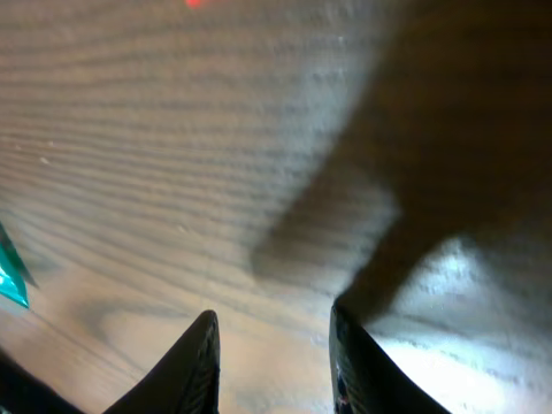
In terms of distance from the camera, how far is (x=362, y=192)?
0.074 meters

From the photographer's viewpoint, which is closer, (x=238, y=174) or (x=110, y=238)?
(x=238, y=174)

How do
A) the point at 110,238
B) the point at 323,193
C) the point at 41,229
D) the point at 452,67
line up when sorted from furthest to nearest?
the point at 41,229 > the point at 110,238 > the point at 323,193 > the point at 452,67

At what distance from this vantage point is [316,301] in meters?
0.097

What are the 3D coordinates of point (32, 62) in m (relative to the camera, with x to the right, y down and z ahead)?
(-0.068, -0.040, 0.102)

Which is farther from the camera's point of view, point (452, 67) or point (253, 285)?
point (253, 285)

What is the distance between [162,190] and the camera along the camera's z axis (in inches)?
4.08

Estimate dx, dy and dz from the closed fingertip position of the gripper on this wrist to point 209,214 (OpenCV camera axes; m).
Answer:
(-0.016, -0.032, 0.004)

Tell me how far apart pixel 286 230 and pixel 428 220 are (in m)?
0.032

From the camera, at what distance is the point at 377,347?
0.235ft

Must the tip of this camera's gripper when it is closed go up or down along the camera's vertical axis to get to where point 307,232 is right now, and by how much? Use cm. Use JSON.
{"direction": "up", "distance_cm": 2.8}

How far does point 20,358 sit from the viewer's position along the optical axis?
0.329 metres

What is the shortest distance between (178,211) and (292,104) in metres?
0.050

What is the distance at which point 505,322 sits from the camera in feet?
0.241

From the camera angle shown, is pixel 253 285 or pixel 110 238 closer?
pixel 253 285

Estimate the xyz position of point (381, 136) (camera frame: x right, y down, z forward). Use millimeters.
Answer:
(19, -12, 66)

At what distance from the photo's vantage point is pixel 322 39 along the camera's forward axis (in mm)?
62

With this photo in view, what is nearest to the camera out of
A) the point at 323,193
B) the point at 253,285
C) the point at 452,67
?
the point at 452,67

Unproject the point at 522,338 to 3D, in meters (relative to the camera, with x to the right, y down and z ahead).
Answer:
(0.049, 0.026, 0.074)

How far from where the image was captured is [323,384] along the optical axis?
116 millimetres

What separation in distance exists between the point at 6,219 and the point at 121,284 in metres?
0.074

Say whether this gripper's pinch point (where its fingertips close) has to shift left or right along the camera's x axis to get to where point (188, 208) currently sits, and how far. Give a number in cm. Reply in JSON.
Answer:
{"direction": "left", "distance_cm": 2.3}

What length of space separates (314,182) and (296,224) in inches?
0.52

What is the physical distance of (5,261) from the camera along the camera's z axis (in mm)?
187

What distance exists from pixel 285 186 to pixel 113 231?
0.076m

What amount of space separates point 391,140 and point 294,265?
0.041 meters

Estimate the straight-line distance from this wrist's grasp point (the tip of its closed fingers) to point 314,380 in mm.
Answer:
32
